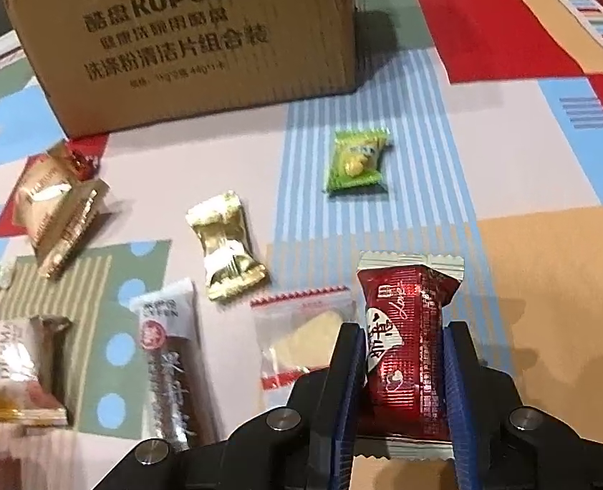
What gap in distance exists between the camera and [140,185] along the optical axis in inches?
10.63

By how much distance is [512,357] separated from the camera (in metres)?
0.157

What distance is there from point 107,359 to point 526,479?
19.5 centimetres

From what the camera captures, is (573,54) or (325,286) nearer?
(325,286)

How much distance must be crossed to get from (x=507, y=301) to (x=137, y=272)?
18.4cm

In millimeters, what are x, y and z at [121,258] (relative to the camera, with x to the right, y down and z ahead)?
(-103, 9, 237)

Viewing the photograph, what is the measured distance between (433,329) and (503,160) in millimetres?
145

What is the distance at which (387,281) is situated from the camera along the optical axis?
125 millimetres

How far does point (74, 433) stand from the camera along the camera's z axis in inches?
7.09

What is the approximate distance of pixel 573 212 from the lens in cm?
18.8

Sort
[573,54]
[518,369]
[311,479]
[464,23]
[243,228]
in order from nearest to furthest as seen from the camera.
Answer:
[311,479] < [518,369] < [243,228] < [573,54] < [464,23]

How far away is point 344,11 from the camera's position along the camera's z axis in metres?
0.227

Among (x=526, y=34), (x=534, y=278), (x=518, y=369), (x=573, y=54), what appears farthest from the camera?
(x=526, y=34)

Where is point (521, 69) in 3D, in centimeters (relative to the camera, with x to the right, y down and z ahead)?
(14.9, -12.3, 26.2)

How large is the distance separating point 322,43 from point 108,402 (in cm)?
22.5

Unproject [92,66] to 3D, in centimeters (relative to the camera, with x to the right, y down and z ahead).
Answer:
(-15.0, -11.5, 26.2)

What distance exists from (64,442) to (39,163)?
0.164 metres

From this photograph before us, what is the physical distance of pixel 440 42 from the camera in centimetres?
29.9

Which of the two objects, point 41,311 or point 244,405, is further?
point 41,311

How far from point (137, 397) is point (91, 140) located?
0.217 metres

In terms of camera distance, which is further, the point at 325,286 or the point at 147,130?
the point at 147,130

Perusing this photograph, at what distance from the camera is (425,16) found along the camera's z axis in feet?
1.087

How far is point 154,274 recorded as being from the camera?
22.4cm
